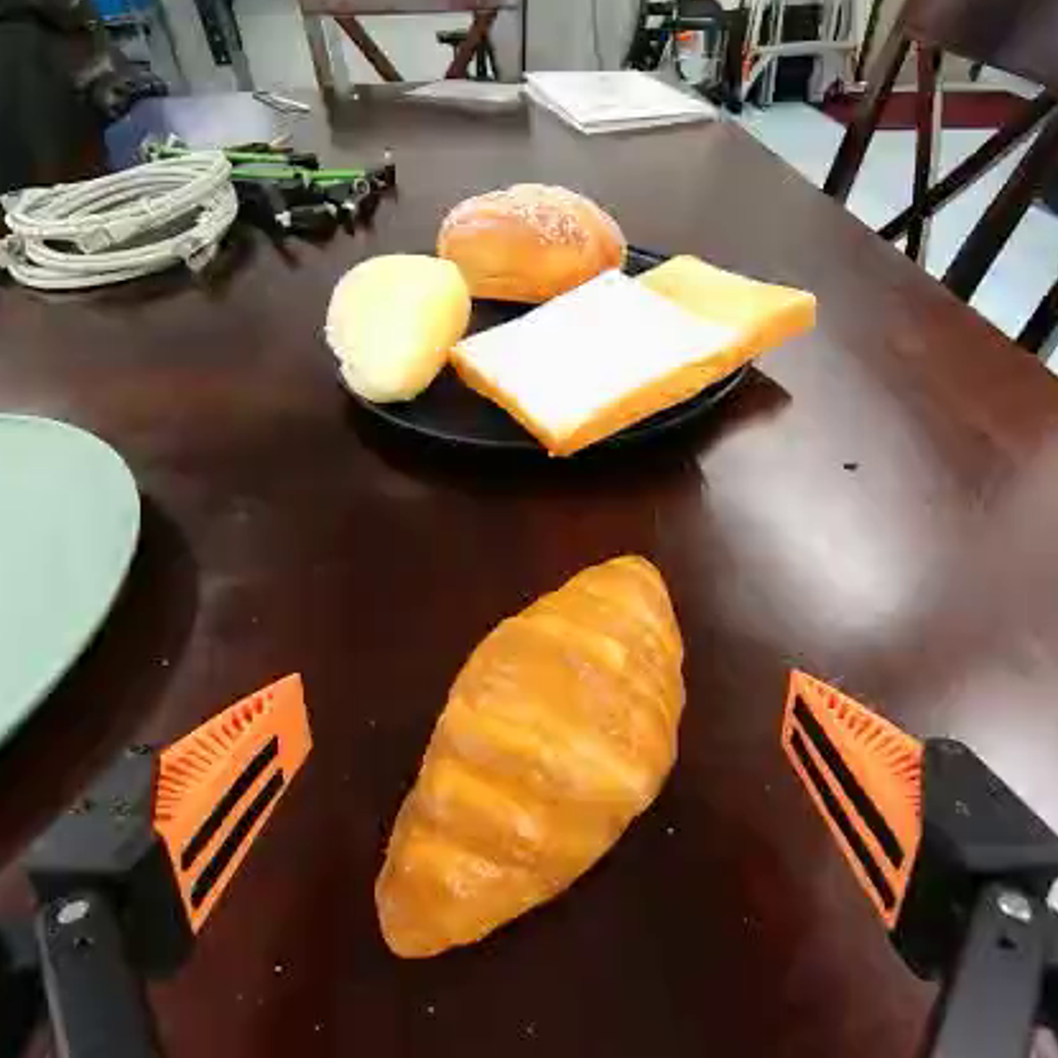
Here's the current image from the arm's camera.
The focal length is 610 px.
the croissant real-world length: 12.2 cm
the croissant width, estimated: 6.2 cm
